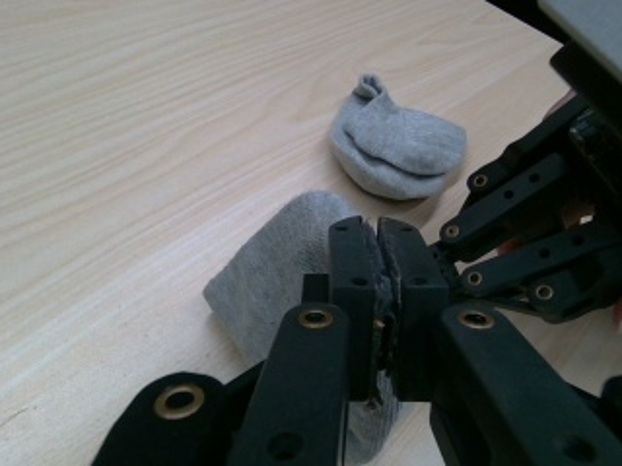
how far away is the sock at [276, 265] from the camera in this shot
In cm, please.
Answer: 11.8 centimeters.
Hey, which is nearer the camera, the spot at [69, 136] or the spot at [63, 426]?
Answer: The spot at [63, 426].
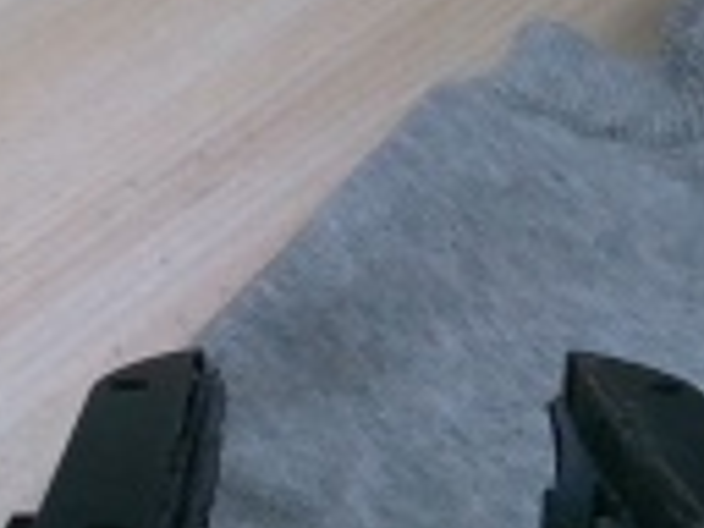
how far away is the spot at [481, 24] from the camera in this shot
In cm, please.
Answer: 20.5 centimeters.
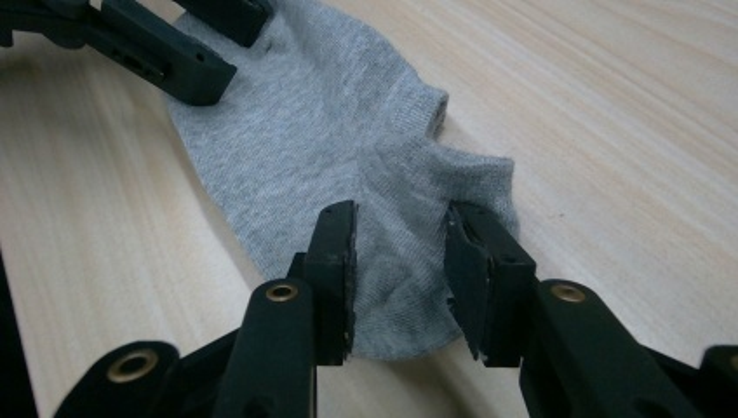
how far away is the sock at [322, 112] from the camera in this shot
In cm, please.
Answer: 12.8 centimeters.
